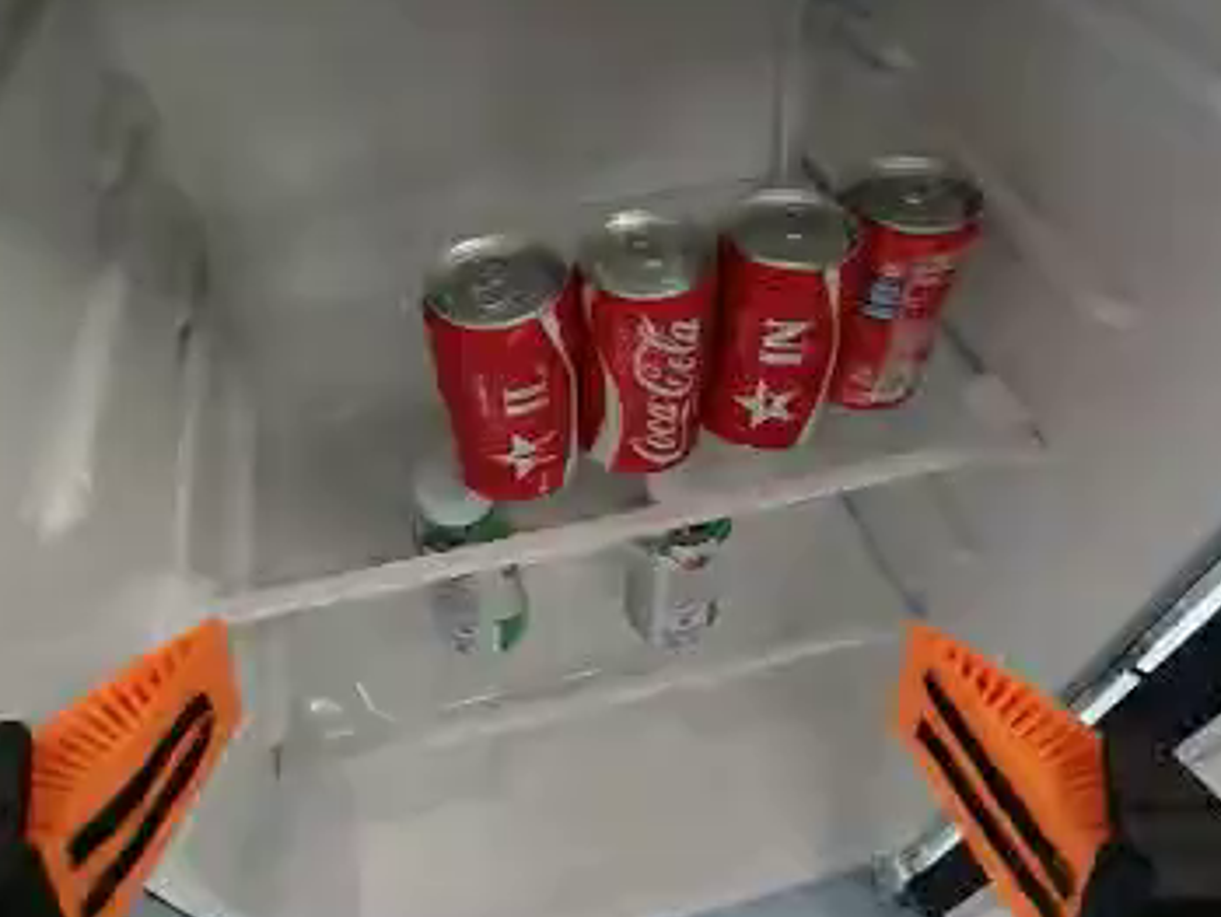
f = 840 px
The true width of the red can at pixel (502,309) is 51 mm.
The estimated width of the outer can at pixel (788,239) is 46 mm.
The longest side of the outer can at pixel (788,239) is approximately 107 mm.
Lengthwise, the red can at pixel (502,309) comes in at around 108 mm.
